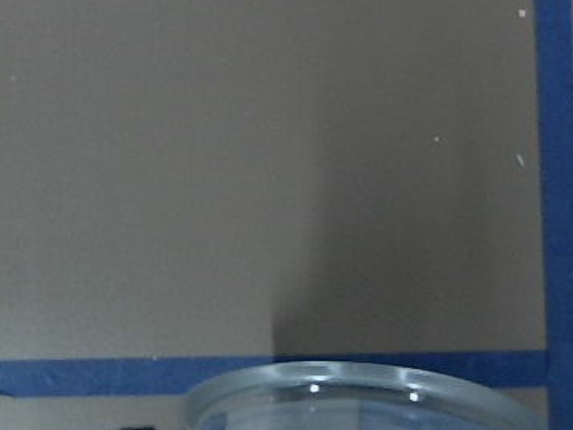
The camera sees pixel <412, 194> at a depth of 19.1 cm.
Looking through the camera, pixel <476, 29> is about 18.8 cm away.
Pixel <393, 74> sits 19.0 cm from the camera.
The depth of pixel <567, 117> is 18.8 cm.
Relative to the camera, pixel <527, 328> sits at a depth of 19.1 cm.
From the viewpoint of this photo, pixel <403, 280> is 19.3 cm away.
